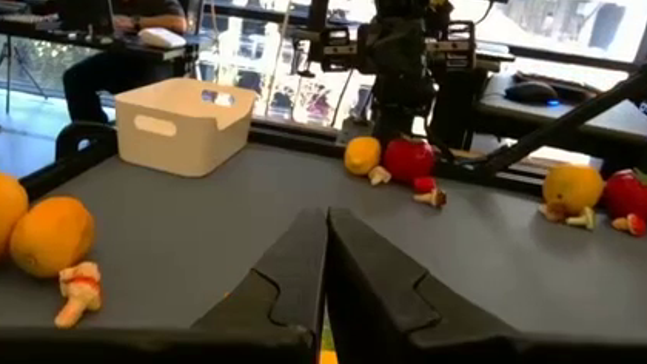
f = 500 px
When the small round yellow citrus fruit at pixel (575,184) is dragged toward the photo's centre, which side of it trails, left or right?
Options: left | right
Answer: right
To make the small round yellow citrus fruit at pixel (575,184)'s bounding box enclose the orange fruit at pixel (51,239) as well, do you extend it on the left or right side?
Options: left | right
Answer: left
Of the two upright gridlines in a rule-of-thirds overlay, which one, left or right, is more distant from the white basket at pixel (181,116)?
Options: right | left
Answer: right
Suppose the gripper picks items starting from the bottom of the frame and working up. Which of the small round yellow citrus fruit at pixel (575,184) or the orange fruit at pixel (51,239) does it pick second?
Options: the small round yellow citrus fruit | the orange fruit
Answer: the small round yellow citrus fruit
